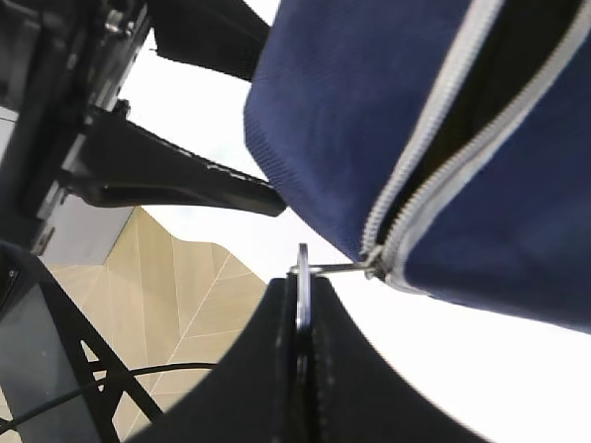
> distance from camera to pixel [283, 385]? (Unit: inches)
3in
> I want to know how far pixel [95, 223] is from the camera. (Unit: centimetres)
171cm
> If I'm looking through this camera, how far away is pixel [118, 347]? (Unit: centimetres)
171cm
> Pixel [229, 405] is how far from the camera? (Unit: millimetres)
68mm
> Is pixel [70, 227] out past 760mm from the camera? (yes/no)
Yes
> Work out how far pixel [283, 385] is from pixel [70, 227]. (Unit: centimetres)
175cm
